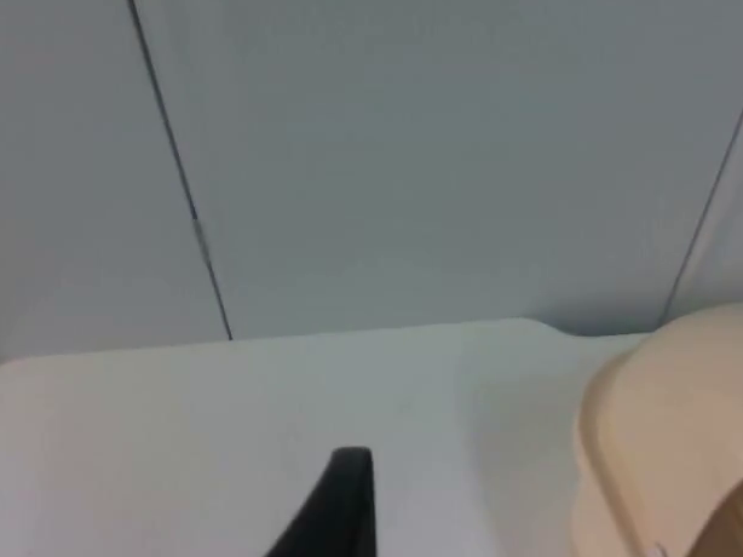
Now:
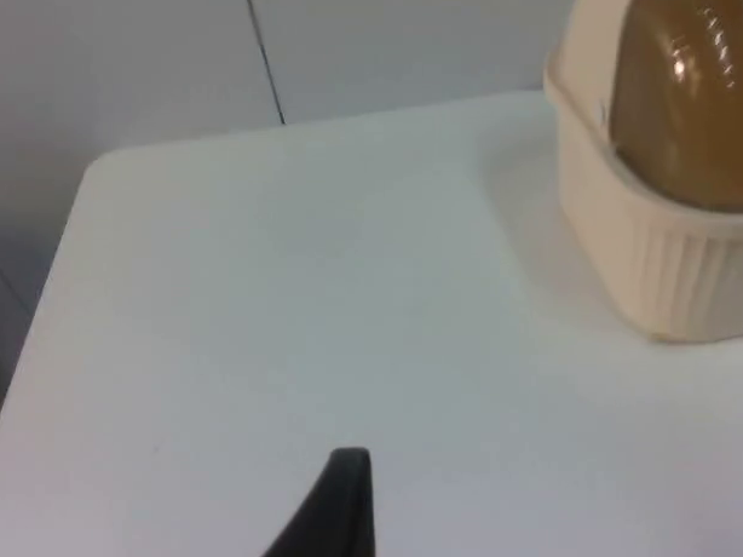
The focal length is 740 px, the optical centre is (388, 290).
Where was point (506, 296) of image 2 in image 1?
out of view
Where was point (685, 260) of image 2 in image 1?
out of view
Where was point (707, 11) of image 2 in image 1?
out of view
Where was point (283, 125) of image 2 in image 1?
[230, 340]
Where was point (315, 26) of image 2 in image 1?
[278, 256]
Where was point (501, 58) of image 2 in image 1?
[500, 291]
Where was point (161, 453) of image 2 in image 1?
out of view
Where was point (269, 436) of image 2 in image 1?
out of view
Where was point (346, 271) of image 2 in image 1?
out of view
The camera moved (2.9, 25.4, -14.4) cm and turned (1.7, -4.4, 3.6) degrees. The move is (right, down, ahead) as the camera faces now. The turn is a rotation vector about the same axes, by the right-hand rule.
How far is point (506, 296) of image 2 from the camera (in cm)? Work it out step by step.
In image 1: out of view, so can't triangulate
Estimated depth: about 58.4 cm
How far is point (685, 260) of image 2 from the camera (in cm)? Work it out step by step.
In image 1: out of view, so can't triangulate
Estimated depth: about 47.0 cm
